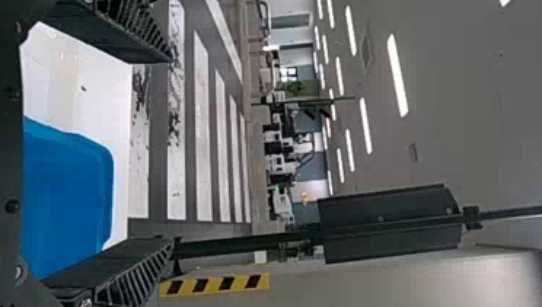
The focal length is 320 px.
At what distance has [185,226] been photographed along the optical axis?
2957 millimetres

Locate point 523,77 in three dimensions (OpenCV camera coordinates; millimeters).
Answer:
(1788, -537, 2119)

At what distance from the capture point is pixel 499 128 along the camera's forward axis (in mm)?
2410

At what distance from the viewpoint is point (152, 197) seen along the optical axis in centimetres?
235.7

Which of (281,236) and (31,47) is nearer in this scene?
(31,47)

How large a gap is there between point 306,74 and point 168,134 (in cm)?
554.1

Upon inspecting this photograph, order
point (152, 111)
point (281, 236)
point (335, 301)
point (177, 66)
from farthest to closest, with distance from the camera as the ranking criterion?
point (177, 66) > point (152, 111) > point (335, 301) > point (281, 236)

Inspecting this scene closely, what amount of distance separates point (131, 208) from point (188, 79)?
1823mm

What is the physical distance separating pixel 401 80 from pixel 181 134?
2999 mm

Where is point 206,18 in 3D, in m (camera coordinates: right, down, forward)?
(-0.907, -1.912, 4.460)

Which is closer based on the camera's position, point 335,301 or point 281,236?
point 281,236

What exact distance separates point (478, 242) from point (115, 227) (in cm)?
317.9

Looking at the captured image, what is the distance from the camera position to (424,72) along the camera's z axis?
358.6 centimetres

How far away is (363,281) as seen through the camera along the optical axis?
84.00 inches

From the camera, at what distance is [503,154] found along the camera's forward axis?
2.38m

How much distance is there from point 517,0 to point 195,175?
10.263 feet

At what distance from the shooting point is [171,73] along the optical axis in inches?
116.65

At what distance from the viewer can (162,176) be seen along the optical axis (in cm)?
255.8

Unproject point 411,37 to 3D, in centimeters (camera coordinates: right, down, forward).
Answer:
(177.6, -147.4, 386.5)

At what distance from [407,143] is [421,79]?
917 millimetres

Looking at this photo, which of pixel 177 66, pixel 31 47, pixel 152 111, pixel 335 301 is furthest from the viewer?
pixel 177 66

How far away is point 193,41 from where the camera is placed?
3.77 metres

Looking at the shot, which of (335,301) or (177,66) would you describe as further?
(177,66)
